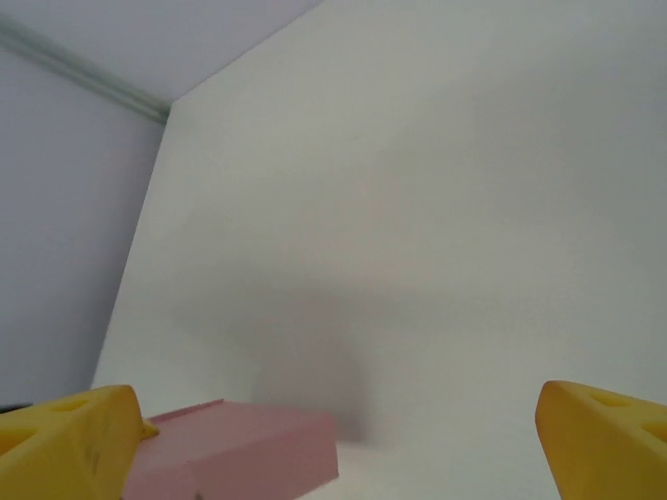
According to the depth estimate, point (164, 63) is 69.7cm from the camera.
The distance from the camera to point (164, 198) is 70.2cm.
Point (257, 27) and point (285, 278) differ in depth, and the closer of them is point (285, 278).
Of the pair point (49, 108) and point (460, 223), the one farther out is point (49, 108).
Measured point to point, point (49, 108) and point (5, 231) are 22.6cm apart.
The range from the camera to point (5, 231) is 65.4cm.
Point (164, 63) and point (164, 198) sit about 23.4cm from each other.
